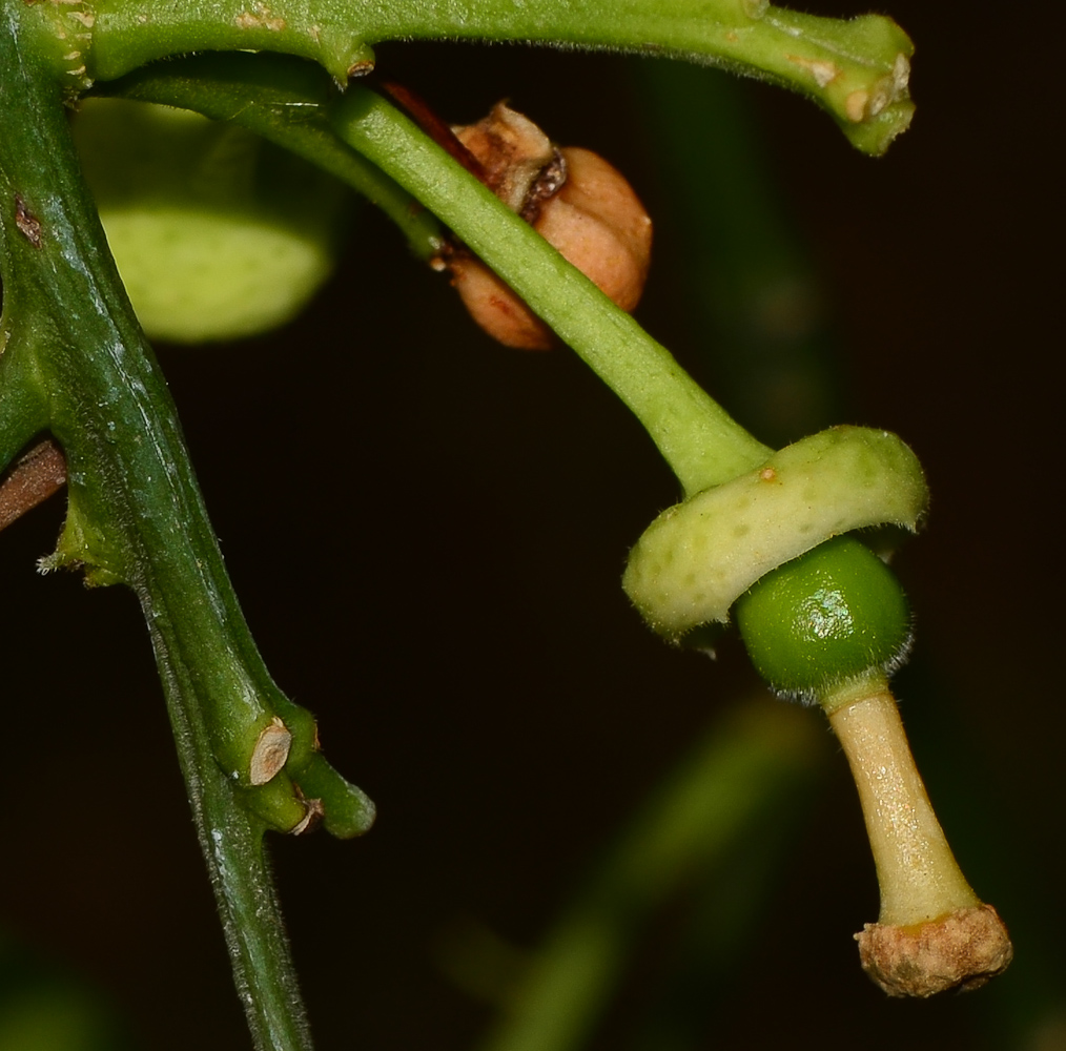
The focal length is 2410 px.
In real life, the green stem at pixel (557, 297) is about 0.017 m long.
